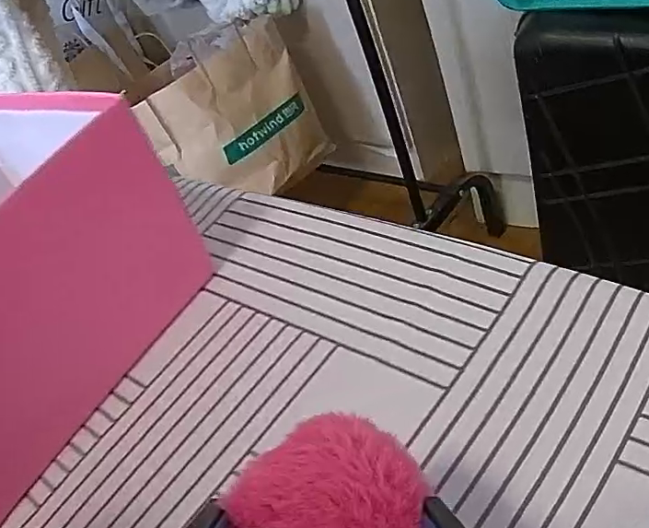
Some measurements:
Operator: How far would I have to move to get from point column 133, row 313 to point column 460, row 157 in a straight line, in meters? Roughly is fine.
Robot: 1.12 meters.
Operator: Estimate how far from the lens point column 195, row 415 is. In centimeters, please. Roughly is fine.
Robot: 29 centimeters.
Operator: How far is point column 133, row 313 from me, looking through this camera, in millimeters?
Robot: 314 millimeters.
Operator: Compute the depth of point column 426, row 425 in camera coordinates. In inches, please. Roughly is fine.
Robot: 10 inches.
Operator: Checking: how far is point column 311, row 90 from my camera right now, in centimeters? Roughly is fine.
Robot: 142 centimeters.
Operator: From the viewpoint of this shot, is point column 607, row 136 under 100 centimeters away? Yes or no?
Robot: Yes.
